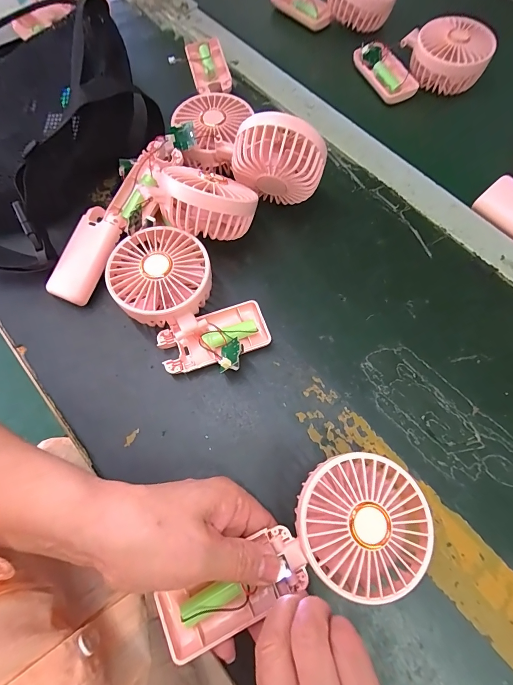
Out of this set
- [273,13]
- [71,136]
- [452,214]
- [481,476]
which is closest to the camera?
[481,476]

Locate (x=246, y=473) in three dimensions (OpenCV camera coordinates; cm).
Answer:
(-0.8, 10.6, 27.8)

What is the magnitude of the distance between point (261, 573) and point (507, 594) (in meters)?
0.184

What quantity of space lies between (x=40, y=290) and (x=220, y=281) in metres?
0.172

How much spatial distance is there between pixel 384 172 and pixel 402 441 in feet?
0.920

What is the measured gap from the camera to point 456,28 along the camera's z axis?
1.234 ft

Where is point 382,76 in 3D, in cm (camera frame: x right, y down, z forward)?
(15.1, -31.9, 41.1)

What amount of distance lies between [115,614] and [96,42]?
49.1 cm

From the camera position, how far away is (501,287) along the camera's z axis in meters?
0.327

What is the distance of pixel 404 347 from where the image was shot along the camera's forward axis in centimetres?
31.1

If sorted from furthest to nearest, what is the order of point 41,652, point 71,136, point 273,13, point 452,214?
point 273,13, point 452,214, point 71,136, point 41,652

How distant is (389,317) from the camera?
1.052 feet

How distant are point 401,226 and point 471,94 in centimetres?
21.0

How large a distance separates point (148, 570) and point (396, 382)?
0.232 m

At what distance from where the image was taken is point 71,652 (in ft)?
0.640

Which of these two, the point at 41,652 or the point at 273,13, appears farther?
the point at 273,13

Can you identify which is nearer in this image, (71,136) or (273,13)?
(71,136)

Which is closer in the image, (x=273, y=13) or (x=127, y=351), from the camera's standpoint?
(x=127, y=351)

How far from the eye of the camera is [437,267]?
33.7 cm

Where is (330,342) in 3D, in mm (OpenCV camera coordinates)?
(68, 0, 314)

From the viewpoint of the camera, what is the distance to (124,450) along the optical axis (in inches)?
11.08

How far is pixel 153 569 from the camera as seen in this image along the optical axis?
0.593 ft

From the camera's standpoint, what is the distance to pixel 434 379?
301 mm
